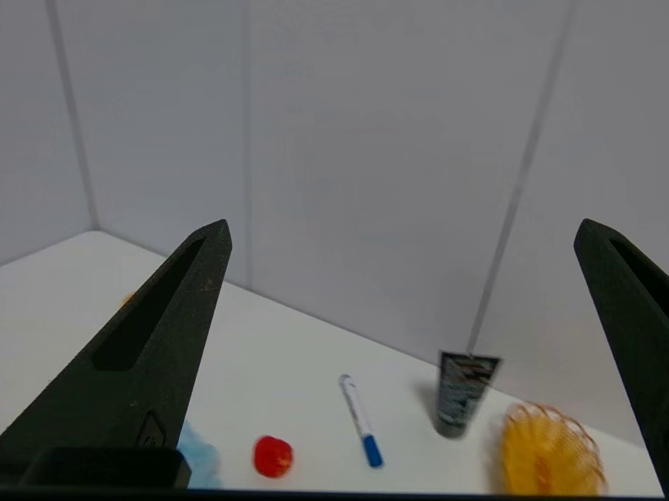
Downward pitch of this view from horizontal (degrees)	30
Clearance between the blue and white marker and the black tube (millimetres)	80
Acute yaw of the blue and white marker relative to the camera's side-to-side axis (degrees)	76
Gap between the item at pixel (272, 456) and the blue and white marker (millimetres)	91
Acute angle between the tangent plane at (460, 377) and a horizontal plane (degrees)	80
